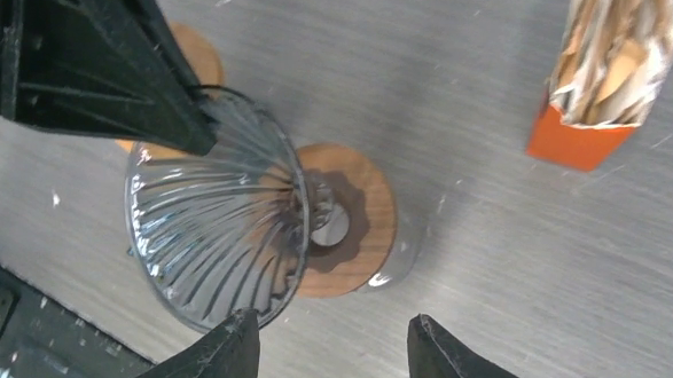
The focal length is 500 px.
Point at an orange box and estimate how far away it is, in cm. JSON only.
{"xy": [576, 147], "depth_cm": 35.3}
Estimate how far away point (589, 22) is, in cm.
29.0
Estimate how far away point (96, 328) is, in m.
0.541
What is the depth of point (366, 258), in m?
0.312
